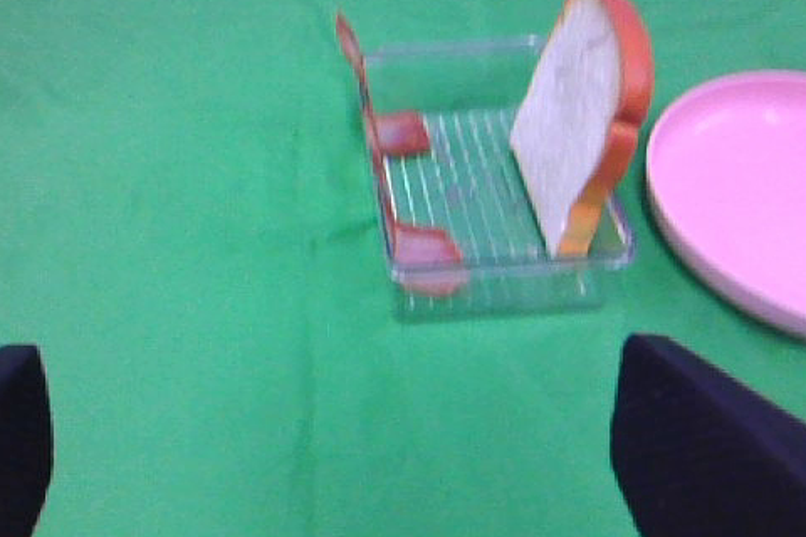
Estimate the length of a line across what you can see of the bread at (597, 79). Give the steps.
Real span ~ 14.1 cm
Edge pixels: (539, 223), (629, 1)
Apparent span = sqrt((629 - 539)**2 + (223 - 1)**2) = 240 px
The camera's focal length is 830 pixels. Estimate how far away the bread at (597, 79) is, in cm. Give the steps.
Depth = focal length * real span / apparent span = 830 * 14.1 / 240 = 48.8 cm
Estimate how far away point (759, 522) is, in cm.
8.6
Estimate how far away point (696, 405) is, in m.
0.10
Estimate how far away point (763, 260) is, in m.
0.49
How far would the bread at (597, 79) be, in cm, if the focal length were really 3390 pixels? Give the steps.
Depth = focal length * real span / apparent span = 3390 * 14.1 / 240 = 199.2 cm
